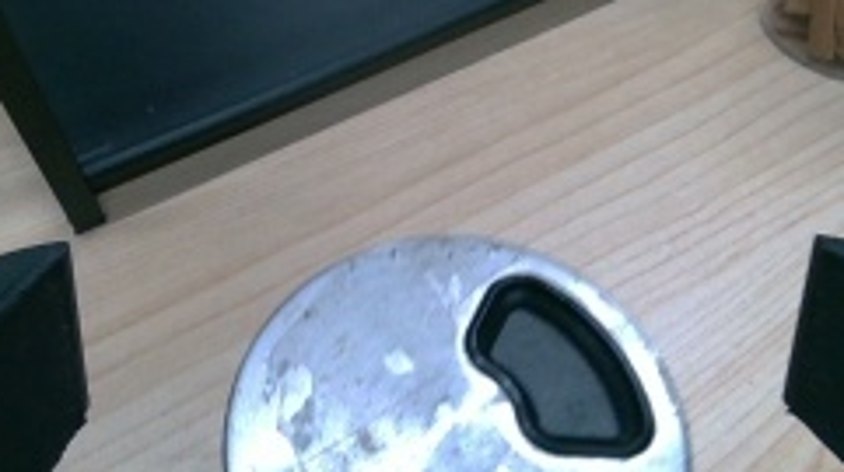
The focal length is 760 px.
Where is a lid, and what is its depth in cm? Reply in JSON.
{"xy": [457, 435], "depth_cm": 8.2}
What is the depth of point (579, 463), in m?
0.08
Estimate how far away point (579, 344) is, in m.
0.09
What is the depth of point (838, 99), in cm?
23.7
